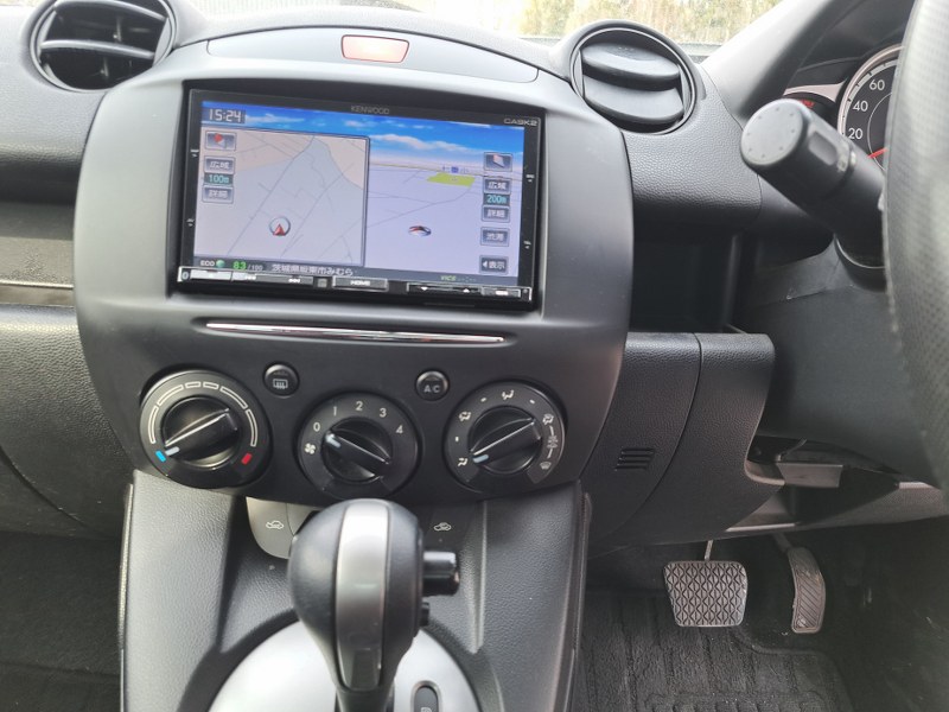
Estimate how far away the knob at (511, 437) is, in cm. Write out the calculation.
Opposite edges: (444, 438), (565, 438)
Physical size ≈ 5.8 cm
Size in pixels = 565 − 444 = 121 px
Focal length ≈ 660 px
Distance = focal length × physical size ÷ size in pixels = 660 × 5.8 ÷ 121 = 31.6 cm
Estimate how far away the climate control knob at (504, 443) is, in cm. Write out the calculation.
Opposite edges: (444, 437), (565, 437)
Physical size ≈ 5.8 cm
Size in pixels = 565 − 444 = 121 px
Distance = focal length × physical size ÷ size in pixels = 660 × 5.8 ÷ 121 = 31.6 cm
